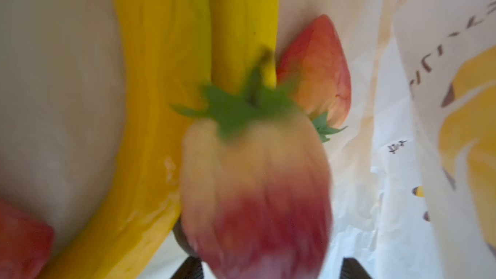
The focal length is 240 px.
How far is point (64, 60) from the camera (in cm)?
8.1
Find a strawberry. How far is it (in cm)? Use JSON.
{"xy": [248, 242], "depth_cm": 6.7}
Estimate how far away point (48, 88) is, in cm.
8.1
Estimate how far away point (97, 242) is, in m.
0.10
